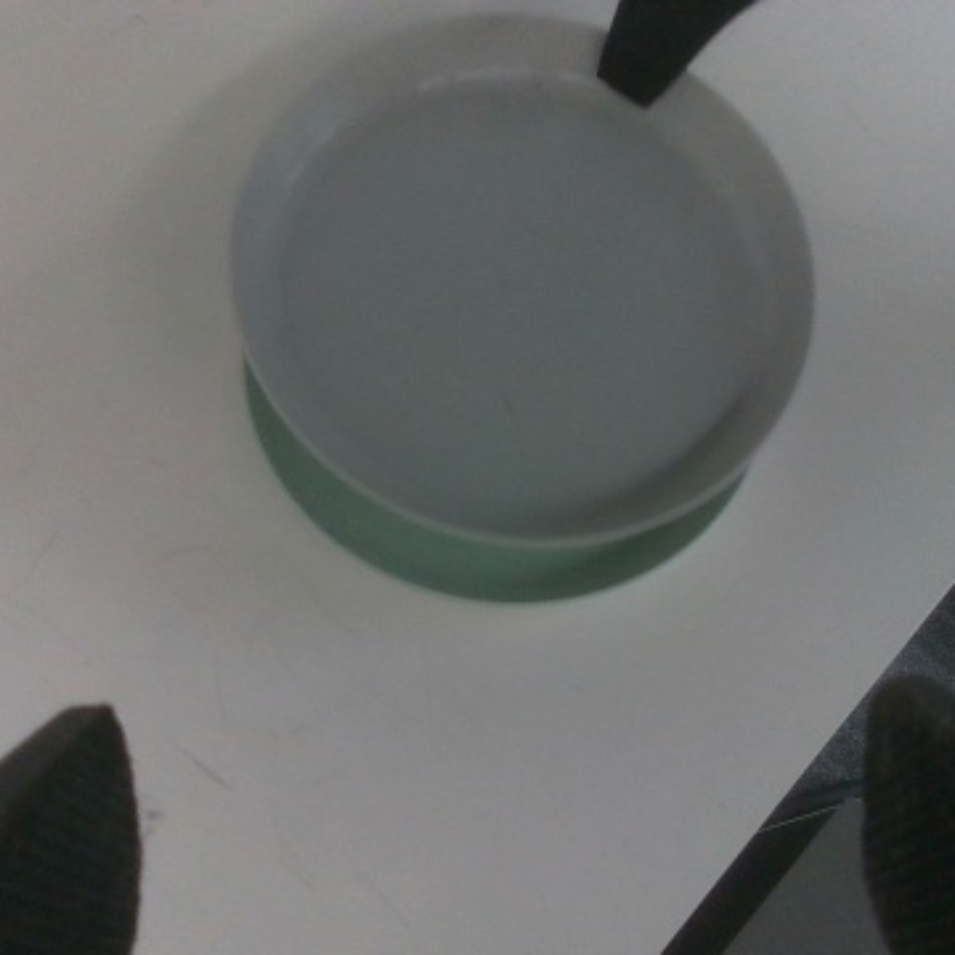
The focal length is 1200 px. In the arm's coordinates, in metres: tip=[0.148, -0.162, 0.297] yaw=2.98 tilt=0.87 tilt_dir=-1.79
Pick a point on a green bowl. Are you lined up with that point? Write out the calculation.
Green bowl: pixel (497, 563)
Spot straight below the gripper: below the image
Gap right in the image: about 0.017 m
Gap up in the image: about 0.129 m
Image right, in the arm's axes = (cos(yaw), sin(yaw)) = (cos(2.98), sin(2.98)) = (-0.987, 0.161)
Image up, in the arm's axes = (-sin(yaw), cos(yaw)) = (-0.161, -0.987)
Move = gap right * image right + gap up * image up = 0.017 * (-0.987, 0.161) + 0.129 * (-0.161, -0.987) = (-0.038, -0.125) m
Target = tip + move = (0.148, -0.162) + (-0.038, -0.125) = (0.110, -0.287) m
Length of the move = sqrt((-0.038)^2 + (-0.125)^2) = 0.131 m
Lined up (within 0.02 m)? 0.131 >= 0.02, so no
